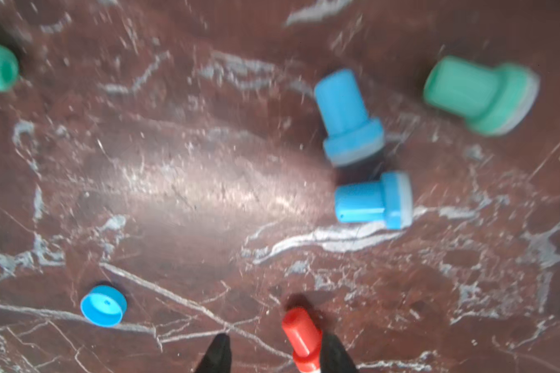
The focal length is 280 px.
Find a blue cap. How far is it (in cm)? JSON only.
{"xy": [102, 305], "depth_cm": 18.5}
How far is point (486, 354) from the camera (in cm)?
19.9
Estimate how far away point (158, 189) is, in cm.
15.7
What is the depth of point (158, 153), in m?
0.148
